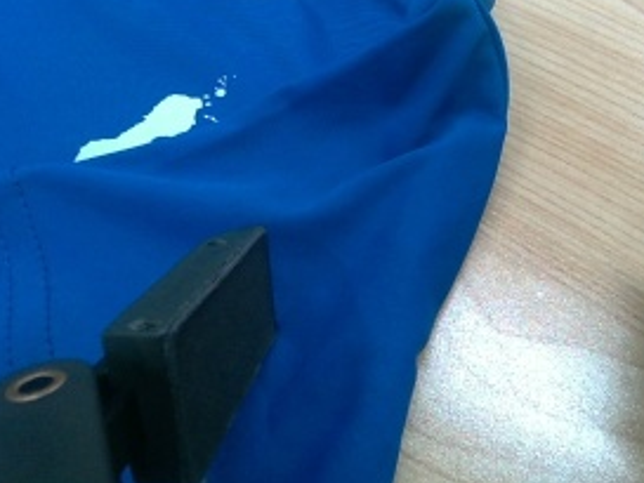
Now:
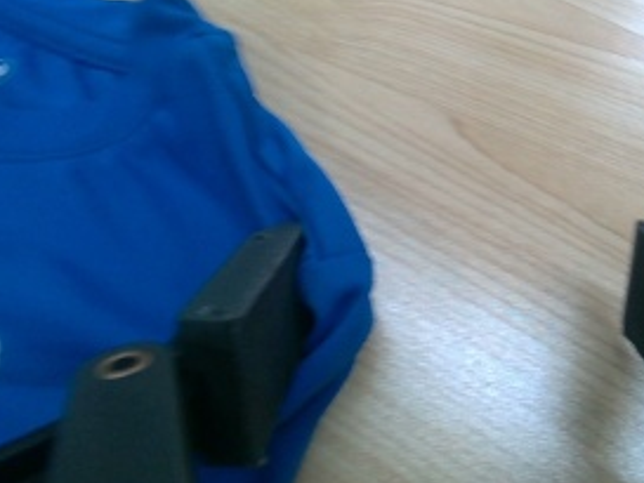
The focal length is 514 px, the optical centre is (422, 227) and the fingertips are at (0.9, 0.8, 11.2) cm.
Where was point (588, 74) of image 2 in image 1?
out of view
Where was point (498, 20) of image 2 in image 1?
out of view
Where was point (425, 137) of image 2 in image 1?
[595, 2]
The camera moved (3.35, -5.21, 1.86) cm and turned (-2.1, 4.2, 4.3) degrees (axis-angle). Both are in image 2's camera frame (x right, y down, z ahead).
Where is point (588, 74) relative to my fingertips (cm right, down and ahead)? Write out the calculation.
Match in image 1: out of view, so can't triangulate
Depth ≈ 14.3 cm
Right of the camera = (x - centre x) * depth / focal length = (588 - 422) * 14.3 / 514 = 4.6 cm
Down from the camera = (y - centre y) * depth / focal length = (74 - 227) * 14.3 / 514 = -4.3 cm
Offset = (right, down, depth) - fingertips = (4.6, -4.3, 14.3) - (0.9, 0.8, 11.2) = (3.7, -5.1, 3.1) cm
Between the fingers? no
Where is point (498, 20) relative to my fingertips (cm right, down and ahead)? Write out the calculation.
Match in image 1: out of view, so can't triangulate
Depth ≈ 15.2 cm
Right of the camera = (x - centre x) * depth / focal length = (498 - 422) * 15.2 / 514 = 2.2 cm
Down from the camera = (y - centre y) * depth / focal length = (20 - 227) * 15.2 / 514 = -6.1 cm
Offset = (right, down, depth) - fingertips = (2.2, -6.1, 15.2) - (0.9, 0.8, 11.2) = (1.3, -6.9, 4.0) cm
Between the fingers? no
